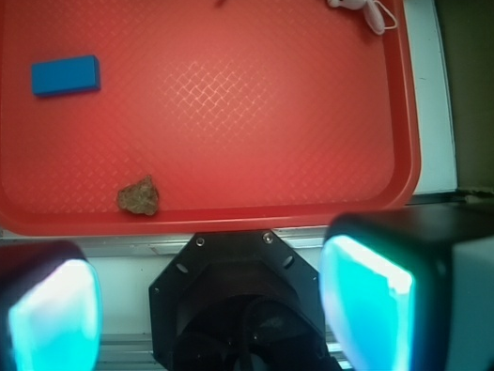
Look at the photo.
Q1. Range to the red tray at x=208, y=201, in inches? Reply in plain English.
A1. The z-distance from the camera to the red tray at x=208, y=201 is 11in.

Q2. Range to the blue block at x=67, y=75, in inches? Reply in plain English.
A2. The z-distance from the camera to the blue block at x=67, y=75 is 11in.

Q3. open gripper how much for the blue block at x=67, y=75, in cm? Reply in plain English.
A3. The breadth of the blue block at x=67, y=75 is about 3cm.

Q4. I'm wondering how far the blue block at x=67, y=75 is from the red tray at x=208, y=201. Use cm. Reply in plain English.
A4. The distance of the red tray at x=208, y=201 from the blue block at x=67, y=75 is about 18cm.

